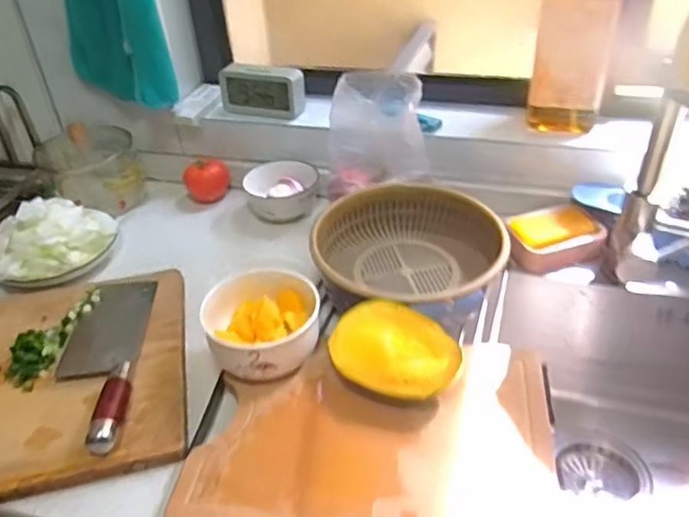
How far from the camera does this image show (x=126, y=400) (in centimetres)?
63.6

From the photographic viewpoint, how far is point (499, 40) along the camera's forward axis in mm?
2071

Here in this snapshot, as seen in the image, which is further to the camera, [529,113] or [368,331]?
[529,113]

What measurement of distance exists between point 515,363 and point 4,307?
0.651 m

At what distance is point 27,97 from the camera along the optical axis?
985 mm

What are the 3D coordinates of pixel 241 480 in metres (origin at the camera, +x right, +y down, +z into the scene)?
(-0.095, 0.204, 0.557)

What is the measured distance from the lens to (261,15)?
6.829 feet

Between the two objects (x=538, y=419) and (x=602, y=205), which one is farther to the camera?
(x=602, y=205)

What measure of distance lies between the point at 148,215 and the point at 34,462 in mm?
471

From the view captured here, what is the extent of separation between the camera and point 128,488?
0.580m

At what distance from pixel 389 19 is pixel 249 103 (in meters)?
1.355

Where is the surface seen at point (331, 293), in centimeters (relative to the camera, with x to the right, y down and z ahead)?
(-1.7, 4.4, 77.0)

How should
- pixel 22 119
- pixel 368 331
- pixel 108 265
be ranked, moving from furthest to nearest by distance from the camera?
pixel 22 119
pixel 108 265
pixel 368 331

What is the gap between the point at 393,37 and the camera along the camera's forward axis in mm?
2213

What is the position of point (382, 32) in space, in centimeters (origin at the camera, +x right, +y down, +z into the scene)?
(13.8, -81.9, 220.4)

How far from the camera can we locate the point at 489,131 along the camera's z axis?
3.063ft

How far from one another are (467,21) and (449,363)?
177.9 centimetres

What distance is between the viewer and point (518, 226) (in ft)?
2.775

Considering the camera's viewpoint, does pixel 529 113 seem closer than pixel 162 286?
No

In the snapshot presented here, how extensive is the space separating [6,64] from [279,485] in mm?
805

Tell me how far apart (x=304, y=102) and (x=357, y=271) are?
346 millimetres

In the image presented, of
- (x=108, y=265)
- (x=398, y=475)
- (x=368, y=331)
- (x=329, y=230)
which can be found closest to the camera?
(x=398, y=475)

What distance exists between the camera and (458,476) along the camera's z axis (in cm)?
54.4
